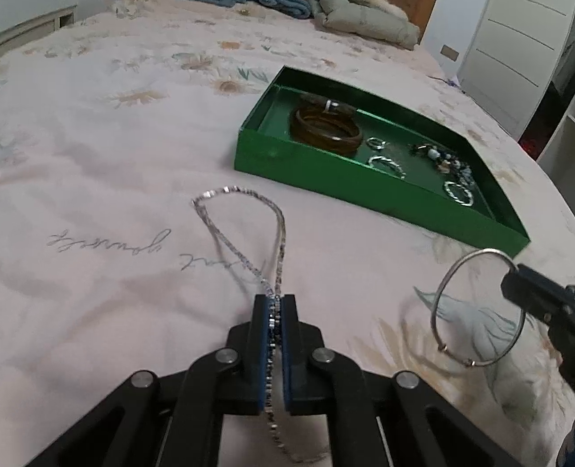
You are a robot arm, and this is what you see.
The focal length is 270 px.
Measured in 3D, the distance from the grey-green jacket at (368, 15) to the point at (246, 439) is 1387 mm.
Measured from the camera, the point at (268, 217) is 173 mm away.
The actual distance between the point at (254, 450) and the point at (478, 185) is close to 380 mm.
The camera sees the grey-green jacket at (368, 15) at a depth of 899 mm.
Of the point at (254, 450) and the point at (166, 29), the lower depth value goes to the point at (254, 450).
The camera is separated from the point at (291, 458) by 88 mm.
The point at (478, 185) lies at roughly 303 mm from the camera.
